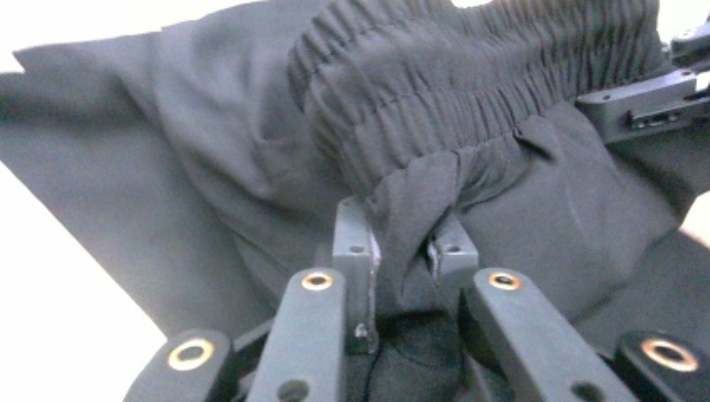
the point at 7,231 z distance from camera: 5.9 inches
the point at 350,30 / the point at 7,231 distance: 6.4 inches
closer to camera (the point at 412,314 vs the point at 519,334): the point at 519,334
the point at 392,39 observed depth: 3.7 inches
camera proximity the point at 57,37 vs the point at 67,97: the point at 67,97
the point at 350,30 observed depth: 3.8 inches
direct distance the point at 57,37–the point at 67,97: 3.1 inches
